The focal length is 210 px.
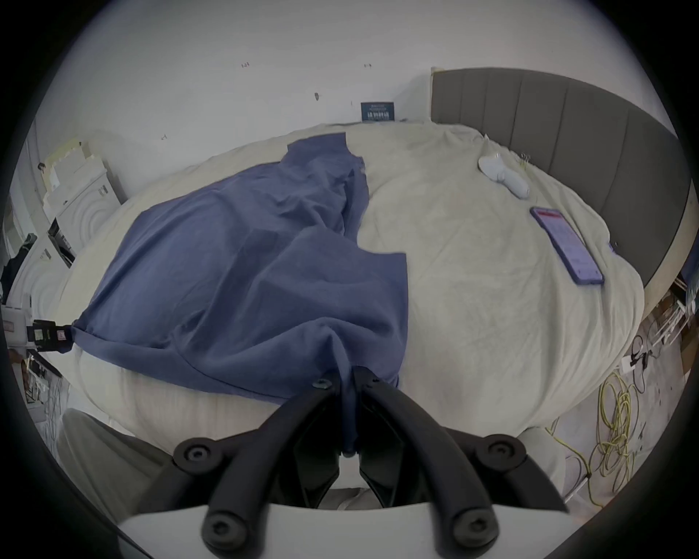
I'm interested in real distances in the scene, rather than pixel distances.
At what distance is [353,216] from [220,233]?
0.657 feet

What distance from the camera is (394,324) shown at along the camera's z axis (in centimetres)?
15.8

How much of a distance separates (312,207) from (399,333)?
19.4 centimetres

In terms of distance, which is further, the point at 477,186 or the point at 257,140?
the point at 257,140

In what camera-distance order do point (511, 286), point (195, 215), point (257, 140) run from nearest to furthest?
1. point (511, 286)
2. point (195, 215)
3. point (257, 140)

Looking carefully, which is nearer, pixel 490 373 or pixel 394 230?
pixel 490 373

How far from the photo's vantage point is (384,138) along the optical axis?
1.553 feet

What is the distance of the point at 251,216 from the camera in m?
0.274

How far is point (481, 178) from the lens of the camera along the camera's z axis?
0.306 meters

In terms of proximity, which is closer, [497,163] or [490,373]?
[490,373]

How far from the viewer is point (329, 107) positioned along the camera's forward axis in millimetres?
825

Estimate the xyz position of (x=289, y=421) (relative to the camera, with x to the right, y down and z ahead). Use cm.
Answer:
(-2.1, 4.9, 5.8)

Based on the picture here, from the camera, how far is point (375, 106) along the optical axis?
32.61 inches

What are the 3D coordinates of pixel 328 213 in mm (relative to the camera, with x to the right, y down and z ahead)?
(-28, -85, 255)

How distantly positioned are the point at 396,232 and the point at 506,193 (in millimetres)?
251

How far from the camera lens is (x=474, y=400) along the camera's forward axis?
0.127m

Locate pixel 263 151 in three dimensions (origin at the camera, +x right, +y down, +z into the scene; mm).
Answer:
(-289, -432, 567)

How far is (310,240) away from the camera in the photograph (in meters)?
0.203

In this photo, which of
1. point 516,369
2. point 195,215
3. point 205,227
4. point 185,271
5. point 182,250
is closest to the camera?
point 516,369

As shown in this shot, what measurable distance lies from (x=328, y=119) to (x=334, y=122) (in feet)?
0.101

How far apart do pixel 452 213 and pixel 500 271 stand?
10.5cm

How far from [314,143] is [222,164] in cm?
41.5

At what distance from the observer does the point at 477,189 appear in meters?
0.284
